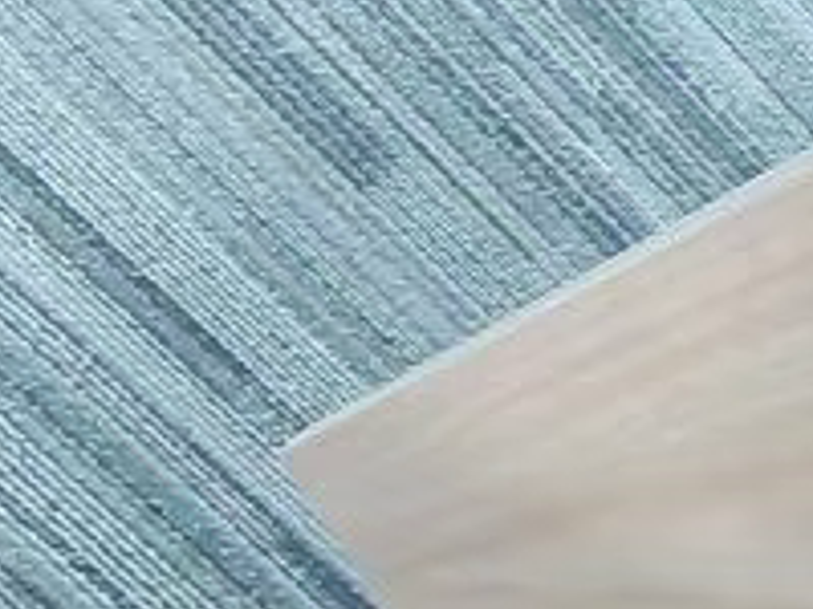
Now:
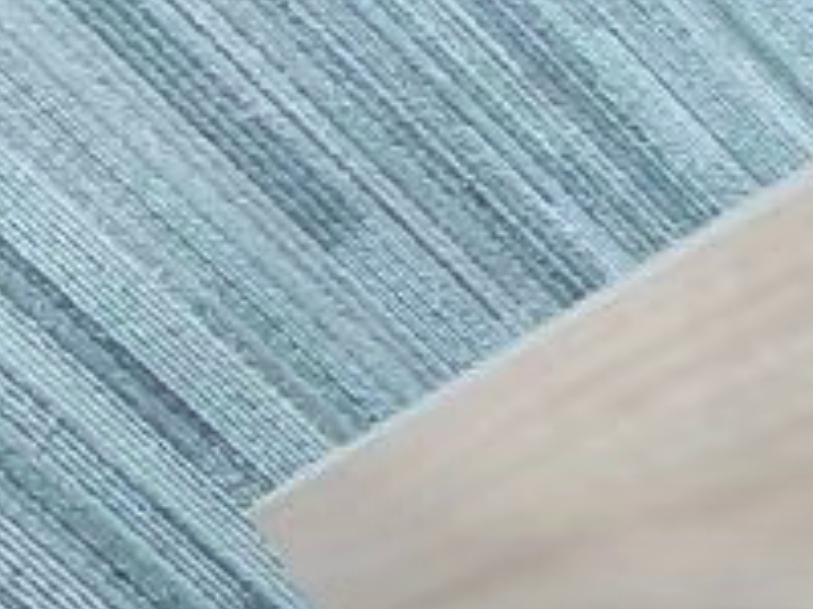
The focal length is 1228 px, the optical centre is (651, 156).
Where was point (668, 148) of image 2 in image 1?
[709, 87]
